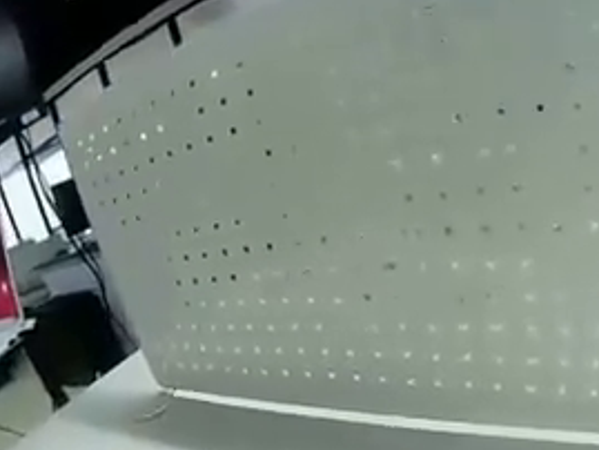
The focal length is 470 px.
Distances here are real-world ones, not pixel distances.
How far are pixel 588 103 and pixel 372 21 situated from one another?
0.147 meters

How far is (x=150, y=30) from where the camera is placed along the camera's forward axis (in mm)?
4110

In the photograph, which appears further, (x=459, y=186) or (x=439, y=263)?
(x=439, y=263)

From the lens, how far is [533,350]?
30.9cm

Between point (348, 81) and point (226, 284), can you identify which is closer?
point (348, 81)

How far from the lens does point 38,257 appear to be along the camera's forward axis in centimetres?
340.2

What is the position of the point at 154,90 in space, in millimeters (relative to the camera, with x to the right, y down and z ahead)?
(-127, -130, 408)

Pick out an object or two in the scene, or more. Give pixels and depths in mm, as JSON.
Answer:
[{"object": "plate", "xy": [491, 168], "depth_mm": 292}]

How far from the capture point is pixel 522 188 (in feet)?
0.935

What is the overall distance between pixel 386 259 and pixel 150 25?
439.9 cm

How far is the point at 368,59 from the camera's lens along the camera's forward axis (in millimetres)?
310

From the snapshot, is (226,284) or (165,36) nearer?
(226,284)

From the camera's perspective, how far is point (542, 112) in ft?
0.867

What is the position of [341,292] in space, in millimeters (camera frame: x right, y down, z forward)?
(35, 55, 382)

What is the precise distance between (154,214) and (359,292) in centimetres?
22.3

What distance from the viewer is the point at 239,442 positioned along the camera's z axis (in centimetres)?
42.5

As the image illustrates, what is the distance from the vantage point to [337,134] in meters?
0.340

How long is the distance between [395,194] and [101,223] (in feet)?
1.127
